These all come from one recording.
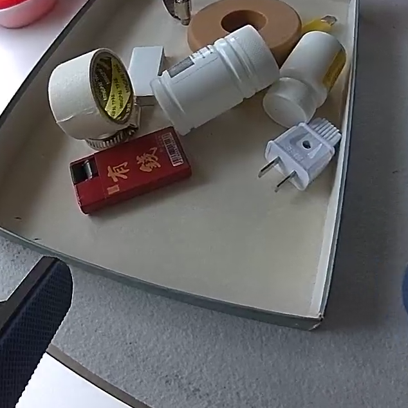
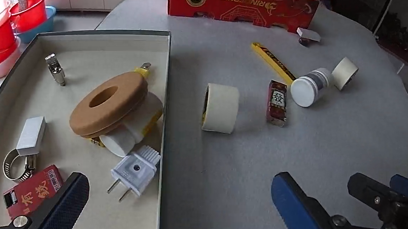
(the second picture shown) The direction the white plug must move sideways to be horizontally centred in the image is right.
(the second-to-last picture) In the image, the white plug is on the right.
